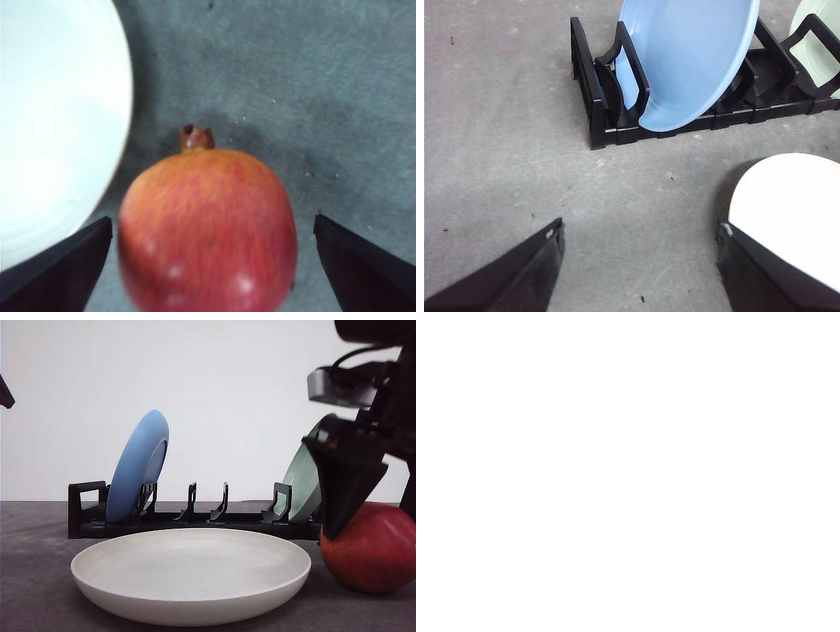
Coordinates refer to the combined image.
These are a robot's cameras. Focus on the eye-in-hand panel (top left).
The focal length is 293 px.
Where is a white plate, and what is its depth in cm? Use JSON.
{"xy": [58, 130], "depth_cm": 16.8}
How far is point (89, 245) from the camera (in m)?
0.098
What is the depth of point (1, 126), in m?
0.172
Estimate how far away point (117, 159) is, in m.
0.151
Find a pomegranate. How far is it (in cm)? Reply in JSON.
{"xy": [208, 227], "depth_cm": 9.4}
